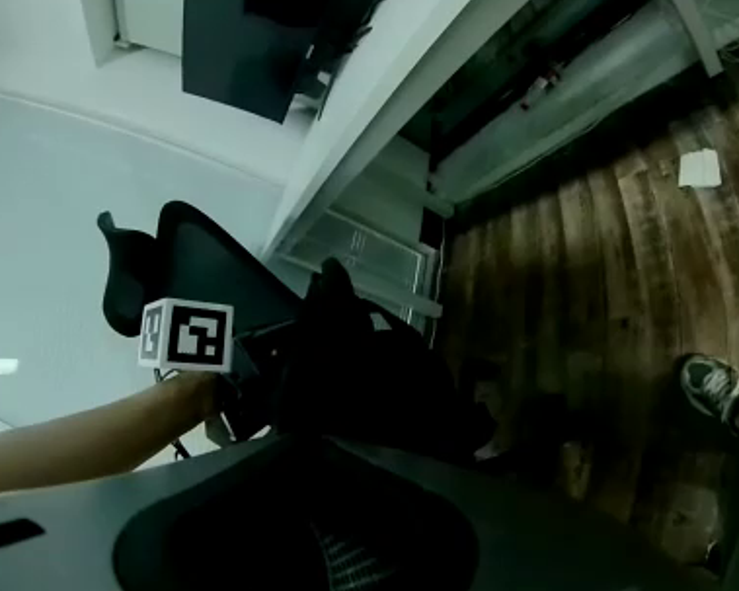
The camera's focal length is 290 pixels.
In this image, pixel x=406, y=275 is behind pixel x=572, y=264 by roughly 593mm.
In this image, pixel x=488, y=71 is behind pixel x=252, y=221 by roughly 338mm.
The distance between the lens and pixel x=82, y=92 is 734mm.
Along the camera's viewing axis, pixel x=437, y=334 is 1333mm out.
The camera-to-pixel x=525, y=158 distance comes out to 1128mm.
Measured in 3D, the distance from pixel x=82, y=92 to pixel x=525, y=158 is 1940mm.
